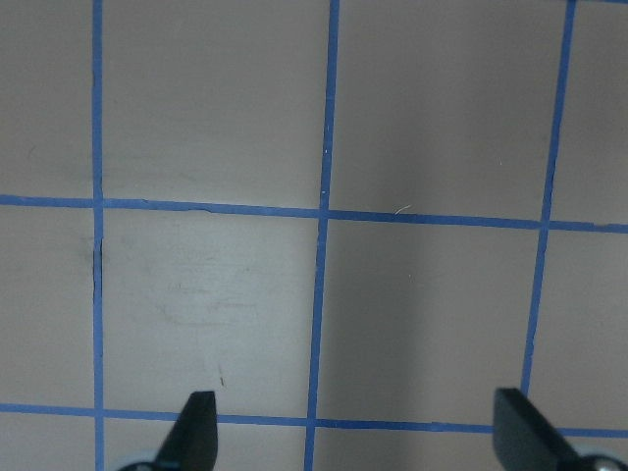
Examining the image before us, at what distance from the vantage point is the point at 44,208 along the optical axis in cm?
48.5

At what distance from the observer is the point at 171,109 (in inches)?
18.65

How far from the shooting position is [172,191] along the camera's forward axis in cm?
48.4

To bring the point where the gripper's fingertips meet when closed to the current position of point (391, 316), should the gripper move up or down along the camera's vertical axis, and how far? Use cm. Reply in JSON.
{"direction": "down", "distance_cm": 3.2}

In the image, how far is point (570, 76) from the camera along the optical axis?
474mm

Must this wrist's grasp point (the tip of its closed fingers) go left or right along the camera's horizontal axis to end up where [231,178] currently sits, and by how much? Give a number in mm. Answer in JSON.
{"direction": "left", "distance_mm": 105}

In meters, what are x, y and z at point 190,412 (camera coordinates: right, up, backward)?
(-0.036, -0.050, -0.129)

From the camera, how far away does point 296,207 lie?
48.8cm

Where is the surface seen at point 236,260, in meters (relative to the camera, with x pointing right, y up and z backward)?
(-0.089, -0.028, -0.494)

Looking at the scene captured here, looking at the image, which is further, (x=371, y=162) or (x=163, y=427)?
(x=163, y=427)

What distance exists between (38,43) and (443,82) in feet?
1.374

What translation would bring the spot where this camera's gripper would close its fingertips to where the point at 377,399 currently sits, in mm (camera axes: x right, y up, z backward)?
(55, -129, -355)

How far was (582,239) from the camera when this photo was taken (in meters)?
0.496

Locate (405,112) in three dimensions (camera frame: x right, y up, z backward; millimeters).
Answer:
(92, 129, -477)

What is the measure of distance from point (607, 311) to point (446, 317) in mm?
181

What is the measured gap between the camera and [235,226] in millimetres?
490

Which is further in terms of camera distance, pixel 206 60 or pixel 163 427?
pixel 163 427

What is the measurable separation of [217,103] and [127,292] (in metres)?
0.227

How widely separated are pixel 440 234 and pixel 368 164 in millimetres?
109

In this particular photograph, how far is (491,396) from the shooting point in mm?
517

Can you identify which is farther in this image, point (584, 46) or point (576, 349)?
point (576, 349)

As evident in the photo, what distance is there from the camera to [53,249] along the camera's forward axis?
1.610 feet

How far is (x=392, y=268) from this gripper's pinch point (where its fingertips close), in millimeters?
345

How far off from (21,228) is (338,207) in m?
0.342

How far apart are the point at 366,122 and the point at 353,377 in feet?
0.924
